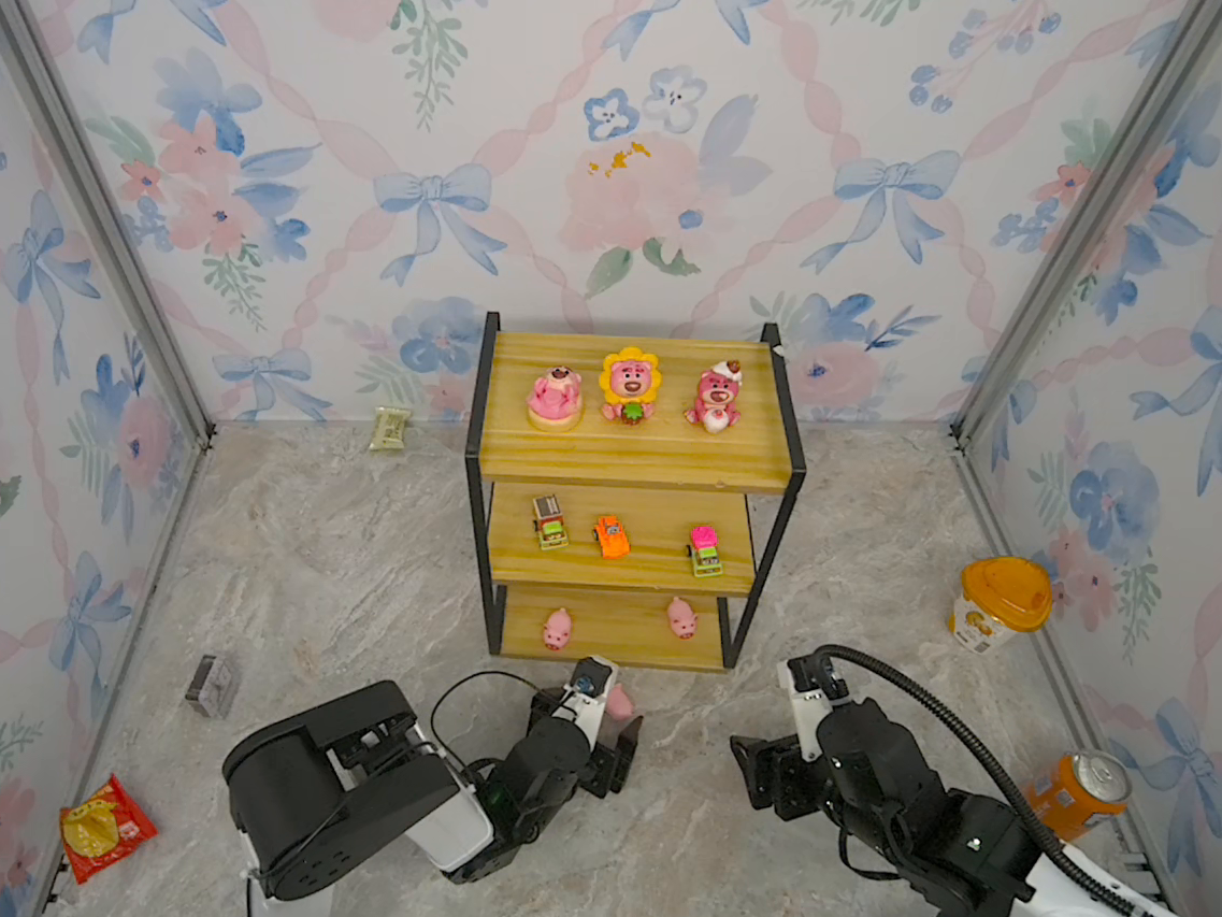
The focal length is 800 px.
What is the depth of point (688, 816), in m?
0.866
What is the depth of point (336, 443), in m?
1.210
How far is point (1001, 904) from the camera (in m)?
0.552
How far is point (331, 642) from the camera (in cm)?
100.0
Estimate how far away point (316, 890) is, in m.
0.506
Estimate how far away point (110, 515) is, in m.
1.029
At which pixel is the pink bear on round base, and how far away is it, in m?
(558, 402), 0.728 m
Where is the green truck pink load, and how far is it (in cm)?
(705, 548), 83.7 cm
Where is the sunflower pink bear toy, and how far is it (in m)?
(630, 378), 0.722 m
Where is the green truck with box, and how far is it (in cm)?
(547, 512), 85.5 cm
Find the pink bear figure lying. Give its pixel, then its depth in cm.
(716, 398), 71.6 cm
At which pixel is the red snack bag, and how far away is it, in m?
(109, 826), 0.822 m
